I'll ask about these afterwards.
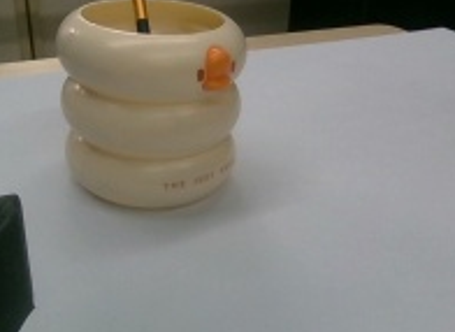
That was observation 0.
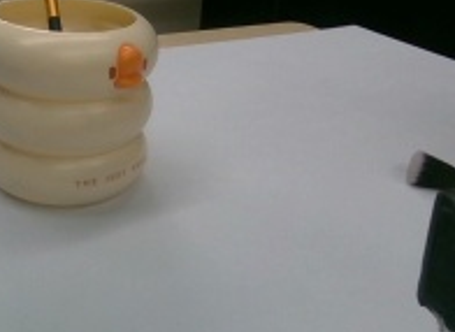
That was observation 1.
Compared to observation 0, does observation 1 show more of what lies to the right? Yes
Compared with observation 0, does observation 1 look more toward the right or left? Right
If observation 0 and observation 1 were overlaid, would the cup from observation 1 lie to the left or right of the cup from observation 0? Left
